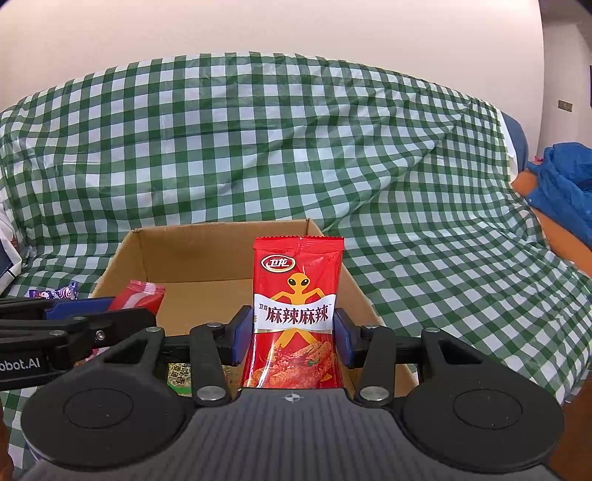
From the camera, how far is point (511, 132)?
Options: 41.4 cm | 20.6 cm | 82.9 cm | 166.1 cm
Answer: 82.9 cm
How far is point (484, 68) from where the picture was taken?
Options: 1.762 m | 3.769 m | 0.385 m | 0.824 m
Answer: 0.824 m
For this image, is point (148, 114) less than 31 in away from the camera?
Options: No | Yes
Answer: Yes
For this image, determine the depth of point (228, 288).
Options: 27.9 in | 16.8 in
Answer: 16.8 in
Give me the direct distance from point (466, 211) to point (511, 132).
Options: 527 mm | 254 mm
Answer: 527 mm
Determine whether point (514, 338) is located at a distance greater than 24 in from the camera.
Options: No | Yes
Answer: No
